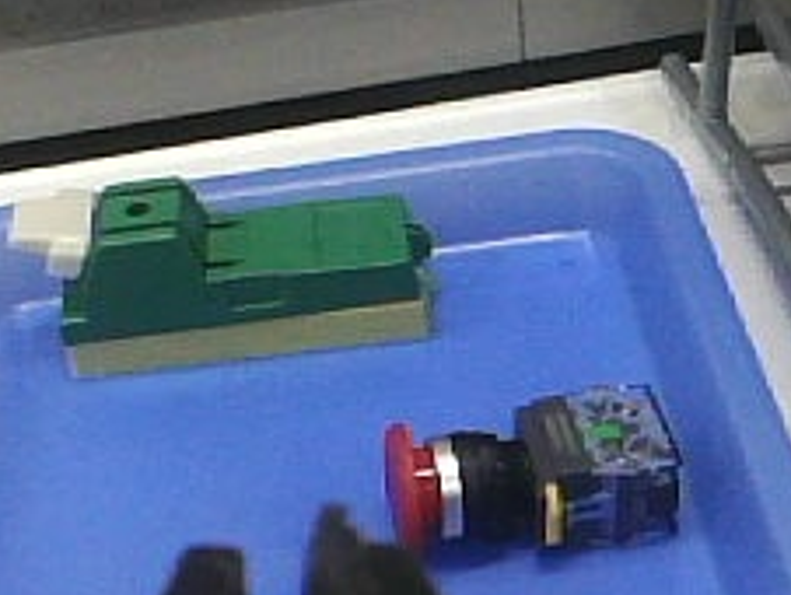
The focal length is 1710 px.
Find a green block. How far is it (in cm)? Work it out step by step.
Position in the image: (180, 281)
Edges: (82, 274), (425, 274)
Size in the image = 425 - 82 = 343 px
Real size ≈ 10.8 cm
Distance = focal length · real size / size in the image = 1710 · 10.8 / 343 = 53.8 cm
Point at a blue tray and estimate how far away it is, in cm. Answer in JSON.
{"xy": [33, 495], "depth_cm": 51.8}
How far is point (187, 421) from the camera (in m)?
0.536
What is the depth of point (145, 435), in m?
0.533
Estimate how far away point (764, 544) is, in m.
0.432
